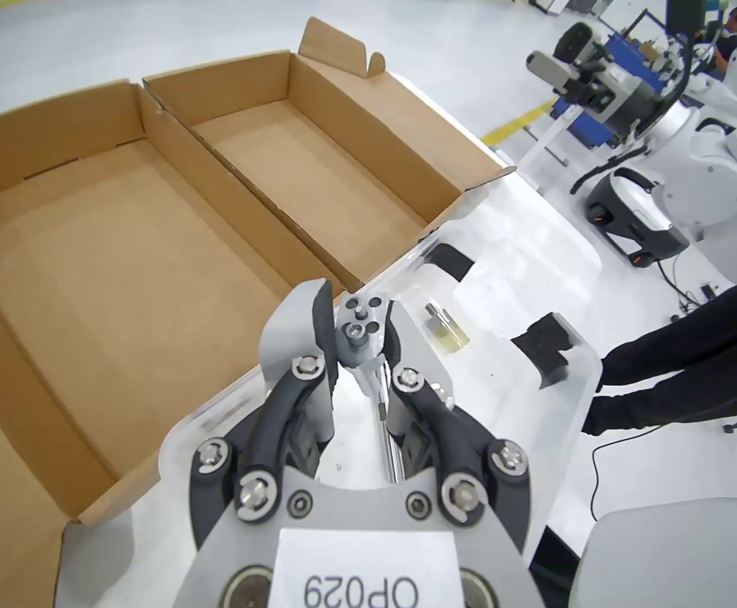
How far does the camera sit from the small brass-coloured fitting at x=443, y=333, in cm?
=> The range from the camera to the small brass-coloured fitting at x=443, y=333 is 32.3 cm.
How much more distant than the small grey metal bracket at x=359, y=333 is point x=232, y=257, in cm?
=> The offset in depth of point x=232, y=257 relative to the small grey metal bracket at x=359, y=333 is 15.8 cm.
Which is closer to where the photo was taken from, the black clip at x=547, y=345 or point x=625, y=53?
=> Looking at the black clip at x=547, y=345 and point x=625, y=53, the camera sits closer to the black clip at x=547, y=345.
